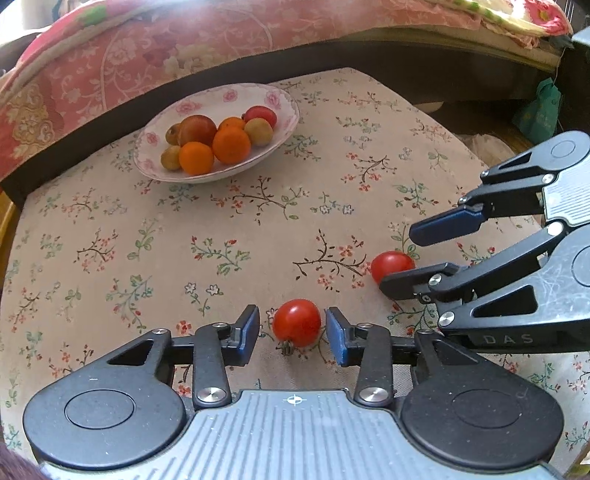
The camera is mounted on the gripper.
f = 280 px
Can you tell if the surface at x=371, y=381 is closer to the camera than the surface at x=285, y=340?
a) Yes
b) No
a) Yes
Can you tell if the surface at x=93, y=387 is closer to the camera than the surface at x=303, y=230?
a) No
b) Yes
b) Yes
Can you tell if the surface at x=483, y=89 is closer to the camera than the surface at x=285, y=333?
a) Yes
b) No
b) No
